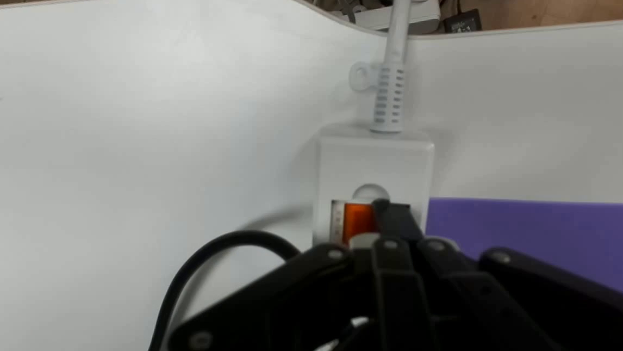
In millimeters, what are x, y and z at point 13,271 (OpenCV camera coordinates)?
(-182, 59, 246)

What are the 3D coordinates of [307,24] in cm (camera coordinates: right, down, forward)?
(-0.2, -7.1, 19.0)

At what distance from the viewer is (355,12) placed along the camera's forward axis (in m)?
0.850

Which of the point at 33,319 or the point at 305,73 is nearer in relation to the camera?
the point at 305,73

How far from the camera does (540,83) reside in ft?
0.609

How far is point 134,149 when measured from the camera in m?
0.216

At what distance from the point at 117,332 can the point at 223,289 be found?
78mm

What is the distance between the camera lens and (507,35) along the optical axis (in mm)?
182

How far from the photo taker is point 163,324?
236mm

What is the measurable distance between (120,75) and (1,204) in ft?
0.361

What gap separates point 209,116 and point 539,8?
0.876 metres

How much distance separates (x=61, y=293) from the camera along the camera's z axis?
246mm

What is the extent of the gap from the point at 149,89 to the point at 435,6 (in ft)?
2.377

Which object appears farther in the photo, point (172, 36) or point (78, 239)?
point (78, 239)

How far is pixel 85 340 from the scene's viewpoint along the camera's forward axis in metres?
0.254

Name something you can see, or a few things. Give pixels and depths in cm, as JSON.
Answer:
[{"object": "white plastic extension strip", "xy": [374, 163], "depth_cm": 16.5}]

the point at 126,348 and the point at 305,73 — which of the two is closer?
the point at 305,73

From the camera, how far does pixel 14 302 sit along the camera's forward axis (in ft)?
0.827
